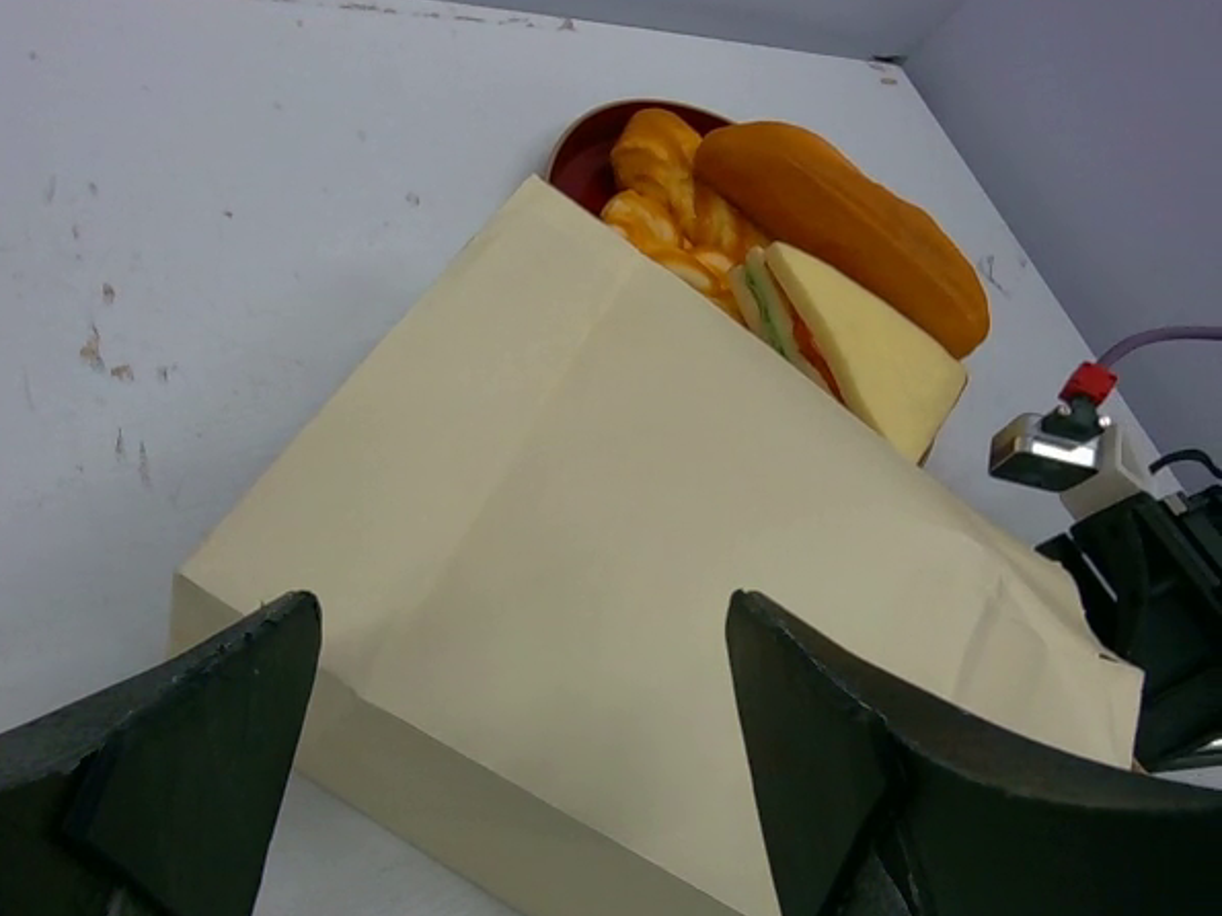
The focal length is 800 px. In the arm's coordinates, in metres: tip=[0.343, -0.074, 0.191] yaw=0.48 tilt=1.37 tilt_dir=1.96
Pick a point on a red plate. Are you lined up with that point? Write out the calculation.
Red plate: at (580, 173)
Spot straight below the gripper: (424, 686)
Error right in the image ~ 0.095 m
Error up in the image ~ 0.344 m
Image right, in the arm's axes = (cos(yaw), sin(yaw)) = (cos(0.48), sin(0.48)) = (0.887, 0.462)
Image up, in the arm's axes = (-sin(yaw), cos(yaw)) = (-0.462, 0.887)
Move = error right * image right + error up * image up = 0.095 * (0.887, 0.462) + 0.344 * (-0.462, 0.887) = (-0.075, 0.349) m
New position = tip + move = (0.343, -0.074) + (-0.075, 0.349) = (0.268, 0.275) m
Distance to move = sqrt((-0.075)**2 + 0.349**2) = 0.357 m
Lined up (within 0.02 m)? 0.357 >= 0.02, so no
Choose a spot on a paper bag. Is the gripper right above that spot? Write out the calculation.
Paper bag: at (526, 512)
Spot straight below the gripper: (424, 686)
Error right in the image ~ 0.025 m
Error up in the image ~ 0.053 m
Image right, in the arm's axes = (cos(yaw), sin(yaw)) = (cos(0.48), sin(0.48)) = (0.887, 0.462)
Image up, in the arm's axes = (-sin(yaw), cos(yaw)) = (-0.462, 0.887)
Move = error right * image right + error up * image up = 0.025 * (0.887, 0.462) + 0.053 * (-0.462, 0.887) = (-0.002, 0.059) m
New position = tip + move = (0.343, -0.074) + (-0.002, 0.059) = (0.341, -0.015) m
Distance to move = sqrt((-0.002)**2 + 0.059**2) = 0.059 m
Lined up (within 0.02 m)? 0.059 >= 0.02, so no
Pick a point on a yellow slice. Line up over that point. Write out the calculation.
Yellow slice: at (900, 380)
Spot straight below the gripper: (424, 686)
Error right in the image ~ 0.258 m
Error up in the image ~ 0.202 m
Image right, in the arm's axes = (cos(yaw), sin(yaw)) = (cos(0.48), sin(0.48)) = (0.887, 0.462)
Image up, in the arm's axes = (-sin(yaw), cos(yaw)) = (-0.462, 0.887)
Move = error right * image right + error up * image up = 0.258 * (0.887, 0.462) + 0.202 * (-0.462, 0.887) = (0.136, 0.298) m
New position = tip + move = (0.343, -0.074) + (0.136, 0.298) = (0.479, 0.224) m
Distance to move = sqrt(0.136**2 + 0.298**2) = 0.328 m
Lined up to begin with (within 0.02 m)? 0.328 >= 0.02, so no
